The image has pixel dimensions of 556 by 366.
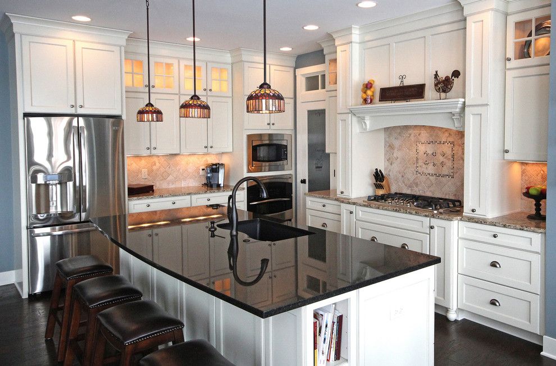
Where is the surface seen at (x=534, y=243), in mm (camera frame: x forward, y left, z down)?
(3297, -1812, 427)

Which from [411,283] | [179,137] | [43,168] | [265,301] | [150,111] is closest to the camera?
[265,301]

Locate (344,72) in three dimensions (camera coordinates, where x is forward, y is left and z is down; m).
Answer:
(4.82, -0.69, -1.15)

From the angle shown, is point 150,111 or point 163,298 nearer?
point 163,298

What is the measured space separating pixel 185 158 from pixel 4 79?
2154 mm

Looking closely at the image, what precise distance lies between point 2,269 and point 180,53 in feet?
10.1

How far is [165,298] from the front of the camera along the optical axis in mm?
2967

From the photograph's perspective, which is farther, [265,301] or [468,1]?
[468,1]

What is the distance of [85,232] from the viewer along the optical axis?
4641 mm

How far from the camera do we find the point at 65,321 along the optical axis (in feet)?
10.5

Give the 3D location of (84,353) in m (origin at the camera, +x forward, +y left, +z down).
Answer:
(2.79, 1.16, 1.02)

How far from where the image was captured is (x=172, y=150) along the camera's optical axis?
554 centimetres

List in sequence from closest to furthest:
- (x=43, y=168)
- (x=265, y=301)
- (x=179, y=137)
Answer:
1. (x=265, y=301)
2. (x=43, y=168)
3. (x=179, y=137)

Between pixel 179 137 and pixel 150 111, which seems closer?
pixel 150 111

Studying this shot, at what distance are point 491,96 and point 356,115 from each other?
1394 mm

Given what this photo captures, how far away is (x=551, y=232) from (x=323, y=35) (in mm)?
2994

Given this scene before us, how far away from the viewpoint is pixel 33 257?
14.5 feet

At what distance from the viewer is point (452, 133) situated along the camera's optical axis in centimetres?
432

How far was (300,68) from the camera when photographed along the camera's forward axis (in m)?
6.06

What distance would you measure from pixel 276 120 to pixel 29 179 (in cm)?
297

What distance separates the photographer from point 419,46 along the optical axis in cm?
421

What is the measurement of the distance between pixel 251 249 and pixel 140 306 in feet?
2.20

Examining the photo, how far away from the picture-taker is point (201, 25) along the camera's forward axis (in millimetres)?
4590
